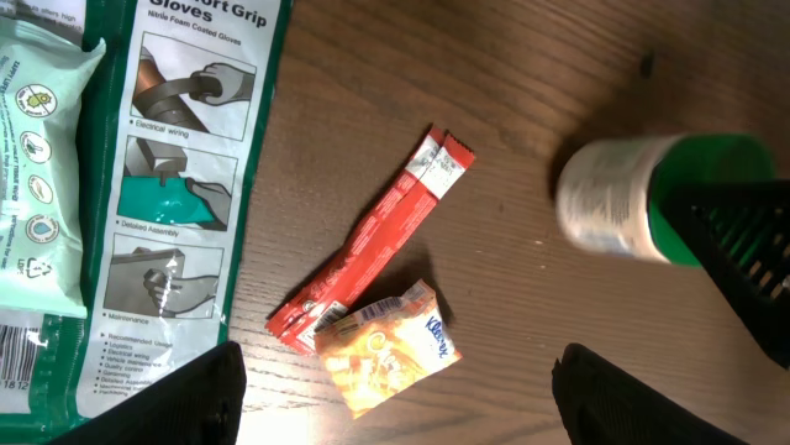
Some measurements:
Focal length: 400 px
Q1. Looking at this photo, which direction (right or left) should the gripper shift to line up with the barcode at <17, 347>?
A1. Left.

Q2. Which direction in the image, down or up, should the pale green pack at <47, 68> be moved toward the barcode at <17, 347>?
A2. Down.

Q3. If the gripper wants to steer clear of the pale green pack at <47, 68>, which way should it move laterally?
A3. Right.

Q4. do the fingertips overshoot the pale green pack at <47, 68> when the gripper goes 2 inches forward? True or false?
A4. False.

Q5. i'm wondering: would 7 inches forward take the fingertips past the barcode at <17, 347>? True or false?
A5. True.

